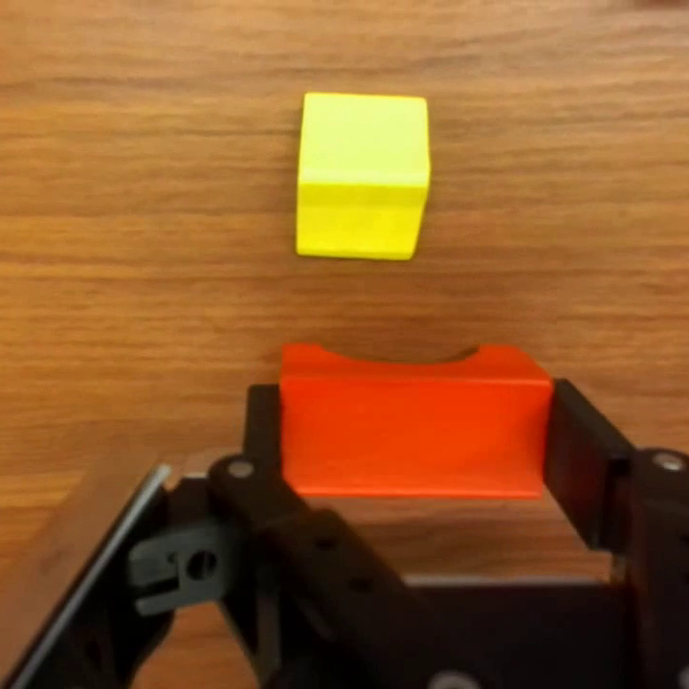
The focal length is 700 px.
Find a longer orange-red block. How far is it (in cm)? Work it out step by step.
Location: (396, 429)
Edges: (415, 495), (416, 365)
Size in pixels = sqrt((416 - 415)**2 + (495 - 365)**2) = 130 px
Real size ~ 2.9 cm
Distance from the camera = focal length * real size / size in pixels = 700 * 2.9 / 130 = 15.6 cm
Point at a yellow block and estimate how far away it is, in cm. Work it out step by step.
Location: (362, 170)
Edges: (360, 258), (367, 95)
Size in pixels = sqrt((367 - 360)**2 + (258 - 95)**2) = 163 px
Real size ~ 3.9 cm
Distance from the camera = focal length * real size / size in pixels = 700 * 3.9 / 163 = 16.7 cm
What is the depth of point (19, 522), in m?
0.203
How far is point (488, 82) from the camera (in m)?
0.174
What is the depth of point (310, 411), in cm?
15.6
